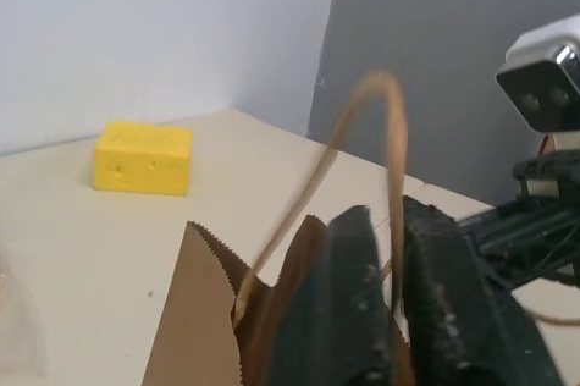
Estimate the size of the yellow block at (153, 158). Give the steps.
Physical span ~ 9.3 cm
Endpoints: (94, 154), (189, 161)
Span in the image = sqrt((189 - 94)**2 + (161 - 154)**2) = 95 px
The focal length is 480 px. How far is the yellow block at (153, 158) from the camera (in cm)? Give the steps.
Distance = focal length * physical span / span in the image = 480 * 9.3 / 95 = 47.0 cm
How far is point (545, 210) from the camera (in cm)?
19.1
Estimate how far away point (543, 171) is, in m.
0.200
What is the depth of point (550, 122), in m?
0.199
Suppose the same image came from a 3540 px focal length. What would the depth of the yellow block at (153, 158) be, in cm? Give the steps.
Distance = focal length * physical span / span in the image = 3540 * 9.3 / 95 = 346.5 cm
